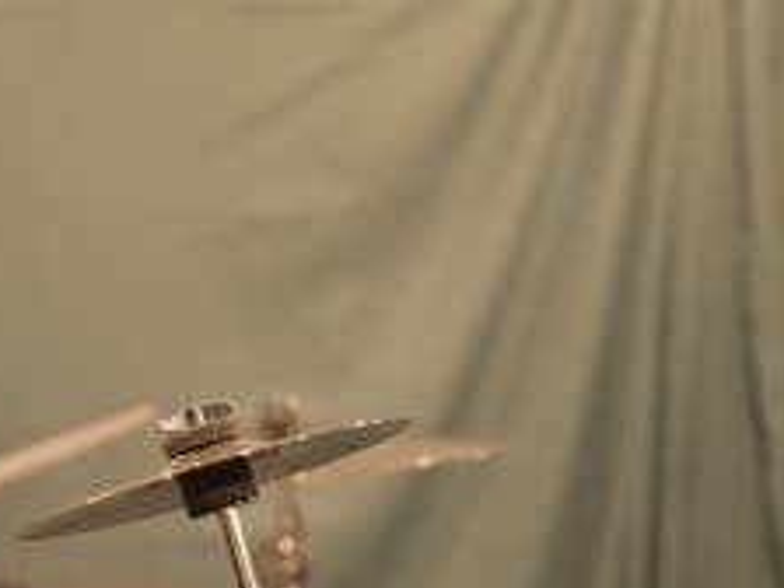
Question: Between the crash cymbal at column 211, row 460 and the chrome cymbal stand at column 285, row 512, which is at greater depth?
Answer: The chrome cymbal stand

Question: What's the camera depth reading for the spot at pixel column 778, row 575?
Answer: 1.70 meters

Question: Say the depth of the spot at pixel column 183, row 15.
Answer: 1.65 meters

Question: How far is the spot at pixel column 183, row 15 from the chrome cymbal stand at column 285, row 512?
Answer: 0.45 meters

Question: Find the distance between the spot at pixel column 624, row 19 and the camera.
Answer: 1.67 meters

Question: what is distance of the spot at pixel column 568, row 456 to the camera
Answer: 1.67 meters

